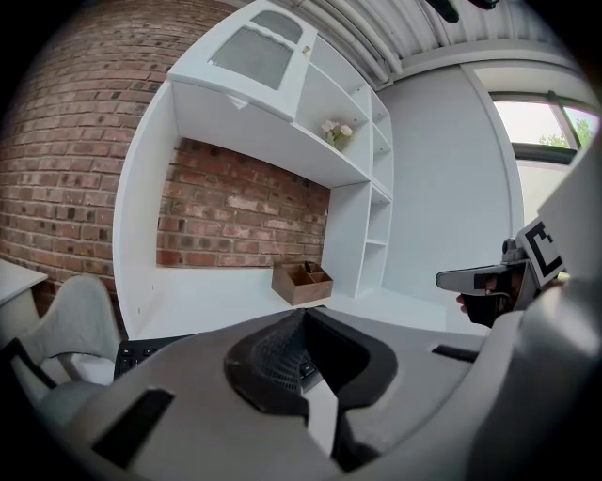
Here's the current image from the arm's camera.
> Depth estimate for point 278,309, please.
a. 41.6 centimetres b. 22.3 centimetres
a.
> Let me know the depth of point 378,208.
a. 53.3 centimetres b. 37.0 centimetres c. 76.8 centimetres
c.
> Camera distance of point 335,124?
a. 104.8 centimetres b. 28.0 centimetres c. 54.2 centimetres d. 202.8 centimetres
c.
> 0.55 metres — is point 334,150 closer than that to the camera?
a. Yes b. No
a.
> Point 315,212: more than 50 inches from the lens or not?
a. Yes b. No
b.
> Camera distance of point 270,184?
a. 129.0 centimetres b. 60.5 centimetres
b.
